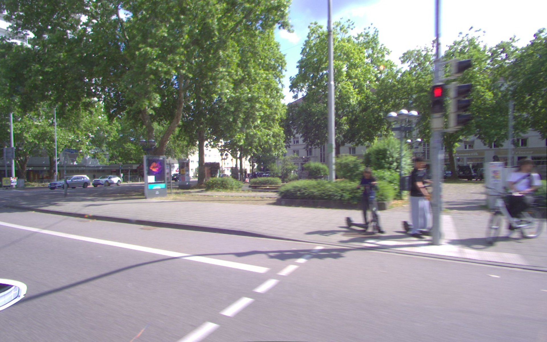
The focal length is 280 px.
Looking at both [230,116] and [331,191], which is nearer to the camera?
[331,191]

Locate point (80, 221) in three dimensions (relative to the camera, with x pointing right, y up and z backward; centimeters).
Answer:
(-710, -159, -1026)

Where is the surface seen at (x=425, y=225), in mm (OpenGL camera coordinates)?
(3550, -1108, -6538)

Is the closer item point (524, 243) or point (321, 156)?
point (524, 243)

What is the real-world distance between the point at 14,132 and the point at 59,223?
37.1 meters

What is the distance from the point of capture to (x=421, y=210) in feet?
20.9

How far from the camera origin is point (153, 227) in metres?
8.90

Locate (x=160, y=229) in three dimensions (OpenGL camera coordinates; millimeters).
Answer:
(-3392, -1532, -8388)

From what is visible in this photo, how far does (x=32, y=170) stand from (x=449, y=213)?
241 feet

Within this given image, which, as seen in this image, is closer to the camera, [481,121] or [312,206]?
[312,206]

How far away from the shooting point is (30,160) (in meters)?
57.0

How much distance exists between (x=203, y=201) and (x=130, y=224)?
468 centimetres

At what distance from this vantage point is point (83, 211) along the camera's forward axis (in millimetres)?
11843

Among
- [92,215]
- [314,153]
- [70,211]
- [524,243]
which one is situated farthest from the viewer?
[314,153]

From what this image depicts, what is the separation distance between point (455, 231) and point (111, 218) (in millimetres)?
10935

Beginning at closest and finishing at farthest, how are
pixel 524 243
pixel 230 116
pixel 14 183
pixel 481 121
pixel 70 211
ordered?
pixel 524 243, pixel 70 211, pixel 230 116, pixel 481 121, pixel 14 183

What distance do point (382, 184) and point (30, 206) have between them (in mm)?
16765

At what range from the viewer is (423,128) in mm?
34126

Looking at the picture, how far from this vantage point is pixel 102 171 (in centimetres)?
6995

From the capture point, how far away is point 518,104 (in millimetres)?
31739

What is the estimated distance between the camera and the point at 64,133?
140 feet

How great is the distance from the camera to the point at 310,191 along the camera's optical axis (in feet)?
38.0

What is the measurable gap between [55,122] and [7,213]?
140ft
